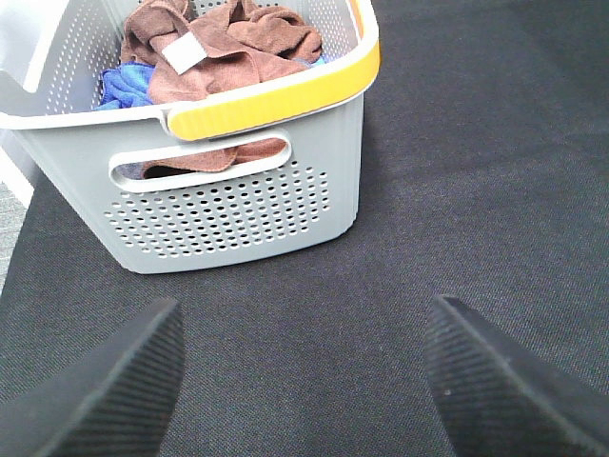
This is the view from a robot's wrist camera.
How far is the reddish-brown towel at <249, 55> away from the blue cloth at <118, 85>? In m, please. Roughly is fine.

approx. 0.15 m

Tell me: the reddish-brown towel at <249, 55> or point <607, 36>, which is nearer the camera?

the reddish-brown towel at <249, 55>

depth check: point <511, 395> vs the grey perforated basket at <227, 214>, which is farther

the grey perforated basket at <227, 214>

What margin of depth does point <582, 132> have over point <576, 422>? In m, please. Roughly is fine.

approx. 0.43 m

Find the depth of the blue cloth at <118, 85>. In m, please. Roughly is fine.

approx. 0.49 m

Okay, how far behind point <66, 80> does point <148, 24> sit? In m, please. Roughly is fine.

approx. 0.08 m

